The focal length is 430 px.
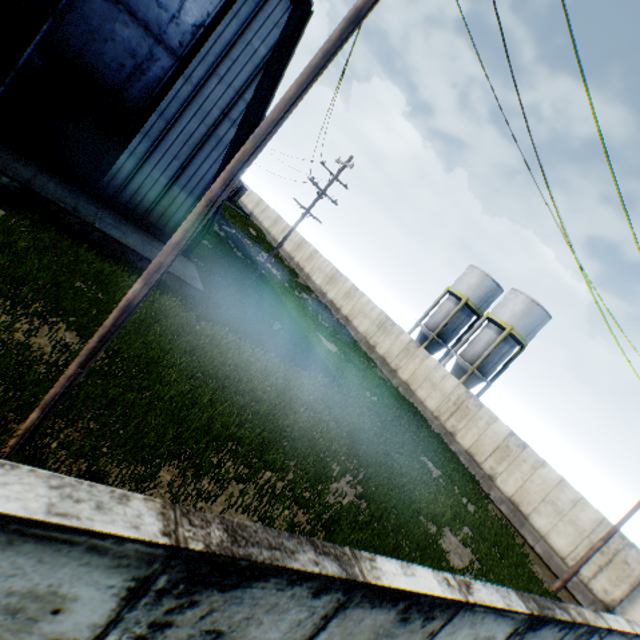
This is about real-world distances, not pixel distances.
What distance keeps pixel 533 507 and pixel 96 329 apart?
75.5 feet

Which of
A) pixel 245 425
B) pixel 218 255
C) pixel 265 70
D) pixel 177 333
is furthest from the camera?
pixel 218 255

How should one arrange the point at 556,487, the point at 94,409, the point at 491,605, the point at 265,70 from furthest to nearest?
the point at 556,487, the point at 265,70, the point at 94,409, the point at 491,605

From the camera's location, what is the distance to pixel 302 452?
1255 cm

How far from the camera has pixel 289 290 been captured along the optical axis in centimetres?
3469

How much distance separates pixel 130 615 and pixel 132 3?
1817cm

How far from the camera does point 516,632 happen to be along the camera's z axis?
13.1 feet

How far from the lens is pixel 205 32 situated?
601 inches

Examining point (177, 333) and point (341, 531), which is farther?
point (177, 333)

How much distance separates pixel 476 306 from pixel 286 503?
3503 centimetres

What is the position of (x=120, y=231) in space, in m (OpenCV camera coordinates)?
(-7.14, -3.19, 15.44)

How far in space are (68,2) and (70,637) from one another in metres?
18.2

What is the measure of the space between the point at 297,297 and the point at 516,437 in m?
18.3

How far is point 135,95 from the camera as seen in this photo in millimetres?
15584

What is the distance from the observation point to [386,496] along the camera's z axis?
537 inches

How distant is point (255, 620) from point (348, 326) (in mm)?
38337

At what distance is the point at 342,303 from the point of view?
42798 mm

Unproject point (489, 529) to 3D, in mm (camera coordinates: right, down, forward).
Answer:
(7553, 9276, 19179)

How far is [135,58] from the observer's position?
49.4 ft

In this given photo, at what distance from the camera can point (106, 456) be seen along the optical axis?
7.05 m

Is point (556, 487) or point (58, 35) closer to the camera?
point (58, 35)

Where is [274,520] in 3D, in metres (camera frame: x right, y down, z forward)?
(-0.91, 4.06, 8.88)

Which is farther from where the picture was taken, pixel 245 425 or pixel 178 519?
pixel 245 425
